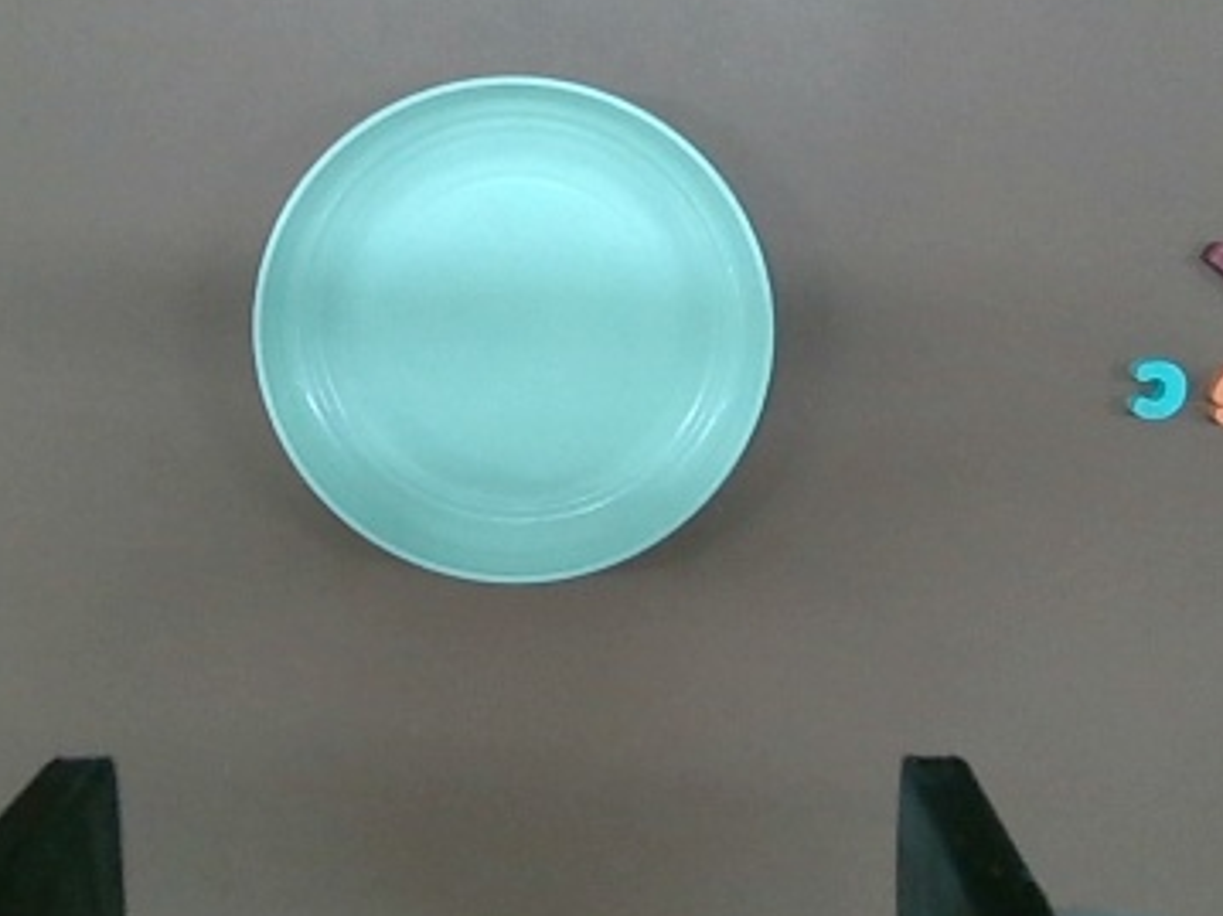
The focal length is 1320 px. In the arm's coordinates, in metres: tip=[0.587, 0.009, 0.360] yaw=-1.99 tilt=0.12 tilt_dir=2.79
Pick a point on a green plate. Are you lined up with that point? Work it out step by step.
Green plate: at (512, 308)
Going straight down, the gripper lands at: (561, 259)
Error right in the picture ~ -0.020 m
Error up in the picture ~ -0.019 m
Picture right, in the arm's axes = (cos(yaw), sin(yaw)) = (cos(-1.99), sin(-1.99)) = (-0.407, -0.913)
Picture up, in the arm's axes = (-sin(yaw), cos(yaw)) = (0.913, -0.407)
Move = error right * picture right + error up * picture up = -0.020 * (-0.407, -0.913) + (-0.019) * (0.913, -0.407) = (-0.009, 0.026) m
Goal = tip + move = (0.587, 0.009) + (-0.009, 0.026) = (0.578, 0.035) m
Length of the move = sqrt((-0.009)**2 + 0.026**2) = 0.028 m
Lined up (within 0.02 m)? 0.028 >= 0.02, so no
